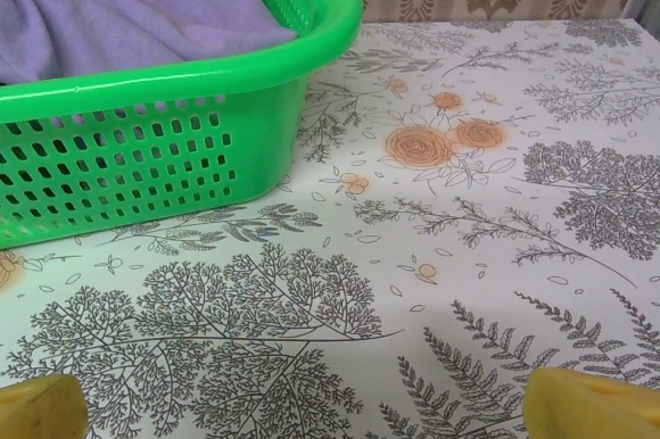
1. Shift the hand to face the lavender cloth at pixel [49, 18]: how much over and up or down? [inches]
Move the gripper 3.8 inches left and 2.8 inches up.
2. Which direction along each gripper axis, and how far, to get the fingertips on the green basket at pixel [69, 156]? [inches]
In the end effector's own frame, reaching the green basket at pixel [69, 156] takes a move of 3.6 inches left, 0.8 inches up and 4.1 inches forward.
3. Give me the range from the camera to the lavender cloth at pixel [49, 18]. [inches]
Roughly 6.7 inches.
